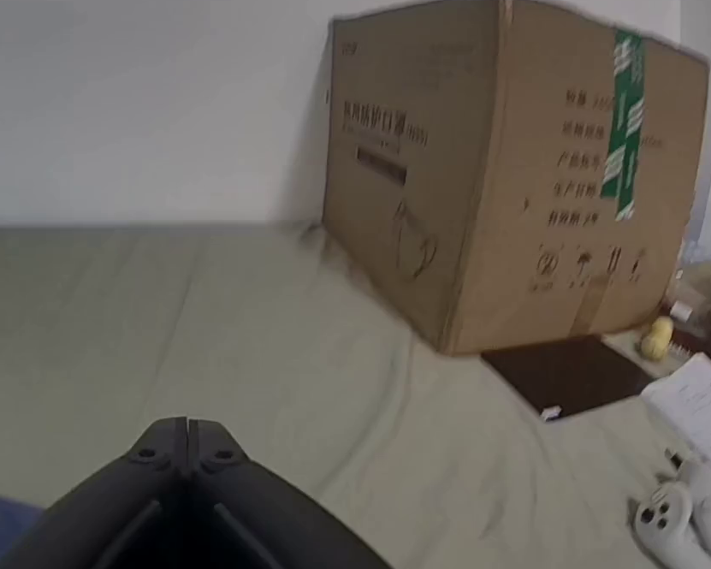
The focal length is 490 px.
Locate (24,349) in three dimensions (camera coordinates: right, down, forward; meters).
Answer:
(-0.412, 0.097, 0.518)

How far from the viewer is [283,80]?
1.033m

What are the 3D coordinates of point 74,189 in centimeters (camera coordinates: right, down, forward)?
(-62.0, -20.9, 94.2)

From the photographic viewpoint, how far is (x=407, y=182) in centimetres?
78.6

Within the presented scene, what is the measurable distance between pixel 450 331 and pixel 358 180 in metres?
0.413

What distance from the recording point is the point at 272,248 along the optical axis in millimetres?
986

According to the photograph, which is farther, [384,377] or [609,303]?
[609,303]

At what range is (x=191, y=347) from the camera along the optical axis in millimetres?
610

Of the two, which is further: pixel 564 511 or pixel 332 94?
pixel 332 94

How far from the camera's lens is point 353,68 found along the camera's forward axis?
3.111ft

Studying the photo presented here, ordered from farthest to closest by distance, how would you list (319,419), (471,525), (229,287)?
1. (229,287)
2. (319,419)
3. (471,525)

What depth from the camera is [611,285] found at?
779 millimetres

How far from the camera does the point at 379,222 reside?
89.0 centimetres

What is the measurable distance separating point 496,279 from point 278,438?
0.364m

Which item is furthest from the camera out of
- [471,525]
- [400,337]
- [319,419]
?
[400,337]

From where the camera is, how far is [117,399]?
0.486 metres

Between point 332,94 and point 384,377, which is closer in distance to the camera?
point 384,377

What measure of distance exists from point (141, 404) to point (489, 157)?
1.643 feet

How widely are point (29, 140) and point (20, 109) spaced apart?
7.4 centimetres

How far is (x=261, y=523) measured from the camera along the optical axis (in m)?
0.075

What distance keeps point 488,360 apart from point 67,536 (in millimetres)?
690

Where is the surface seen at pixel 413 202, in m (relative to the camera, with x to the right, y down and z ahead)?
(0.094, -0.125, 0.768)

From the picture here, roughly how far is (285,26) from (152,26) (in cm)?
29.8
